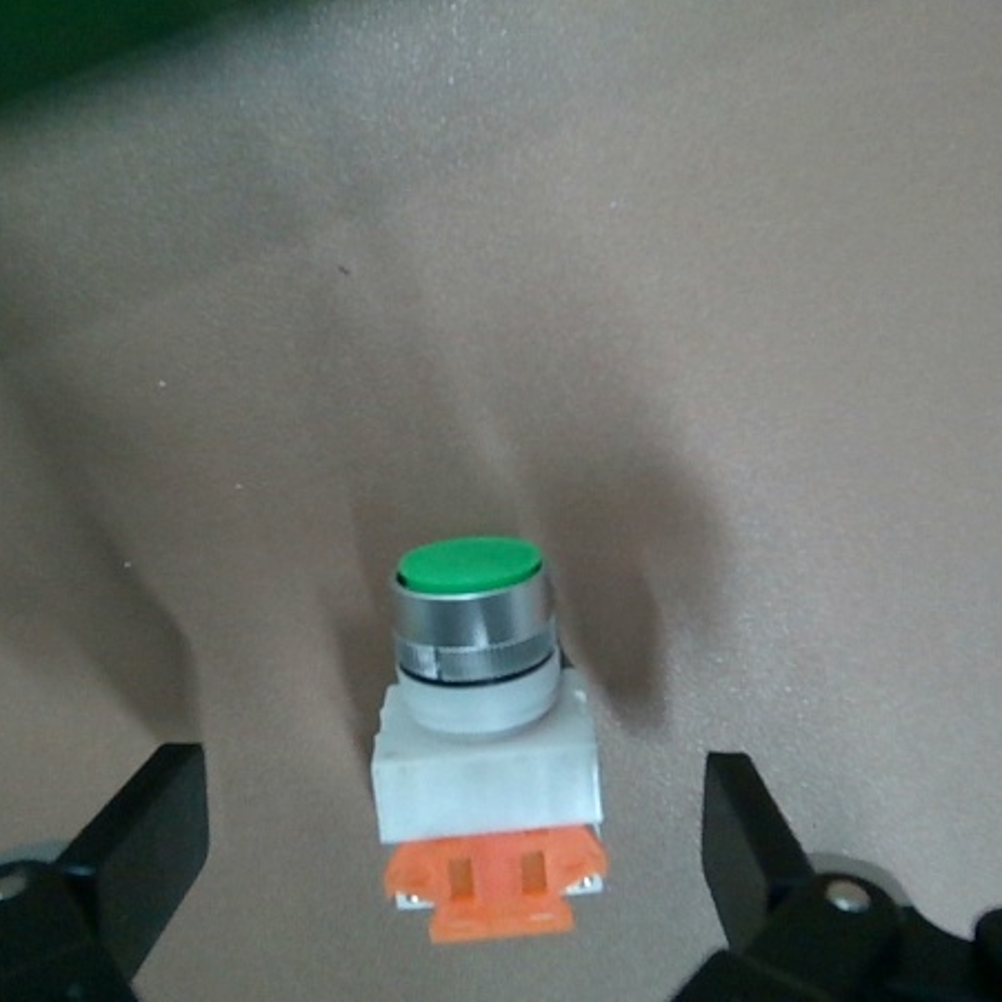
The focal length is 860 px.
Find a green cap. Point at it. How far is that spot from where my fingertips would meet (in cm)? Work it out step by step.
Where the fingertips would meet: pixel (457, 804), depth: about 16.4 cm
Green cap: pixel (476, 563), depth: about 14.2 cm
Ahead = object depth - fingertip depth = 14.2 - 16.4 = -2.2 cm
Right of the fingertips: about 0.5 cm
Down from the fingertips: about -4.8 cm
Total distance = sqrt(ahead^2 + right^2 + down^2) = sqrt((-2.2)^2 + 0.5^2 + (-4.8)^2) = 5.3 cm
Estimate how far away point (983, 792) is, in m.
0.173
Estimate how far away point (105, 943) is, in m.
0.114
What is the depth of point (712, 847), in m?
0.144
